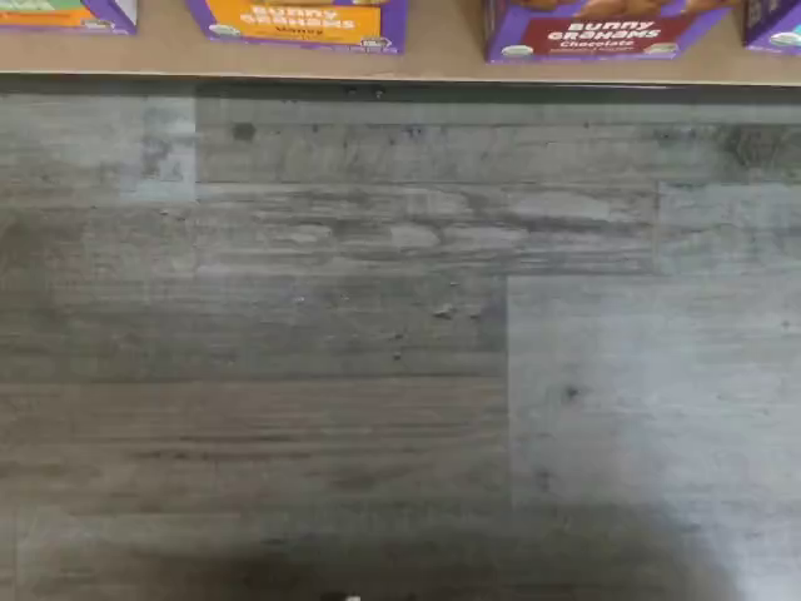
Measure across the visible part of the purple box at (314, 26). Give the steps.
True span ≈ 13.8 cm
Endpoints: (200, 26), (406, 26)
Span in the image = 406 - 200 = 206 px
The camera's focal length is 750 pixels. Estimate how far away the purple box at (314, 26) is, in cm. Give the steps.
Distance from the camera = focal length × true span / span in the image = 750 × 13.8 / 206 = 50.2 cm
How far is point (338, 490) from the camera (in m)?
0.602
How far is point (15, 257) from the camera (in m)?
0.591
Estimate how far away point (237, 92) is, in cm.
60.3
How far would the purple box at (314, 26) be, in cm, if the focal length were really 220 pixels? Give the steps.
Distance from the camera = focal length × true span / span in the image = 220 × 13.8 / 206 = 14.7 cm
